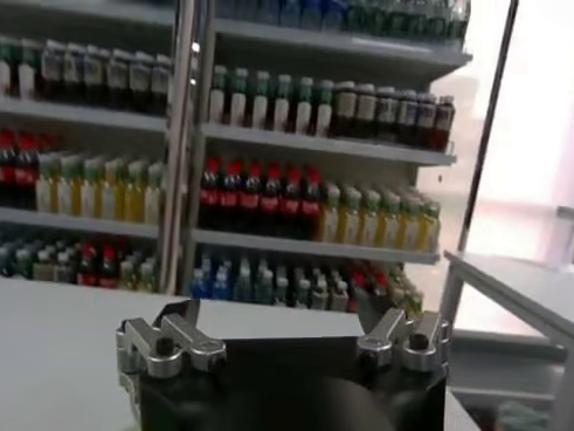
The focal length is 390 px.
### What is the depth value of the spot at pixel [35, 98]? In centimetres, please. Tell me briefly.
In this image, the depth of the spot at pixel [35, 98] is roughly 122.5 cm.

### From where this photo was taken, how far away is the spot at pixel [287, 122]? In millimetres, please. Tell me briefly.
Seen from the camera, the spot at pixel [287, 122] lies at a depth of 1334 mm.

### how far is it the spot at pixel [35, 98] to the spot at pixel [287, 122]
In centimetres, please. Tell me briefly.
Going straight from the spot at pixel [35, 98] to the spot at pixel [287, 122] covers 82.8 cm.

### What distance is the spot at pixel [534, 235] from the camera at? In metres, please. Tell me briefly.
Along the camera's viewing axis, the spot at pixel [534, 235] is 2.034 m out.

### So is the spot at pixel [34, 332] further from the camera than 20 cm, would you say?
yep

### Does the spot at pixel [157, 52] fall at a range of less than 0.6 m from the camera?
nope

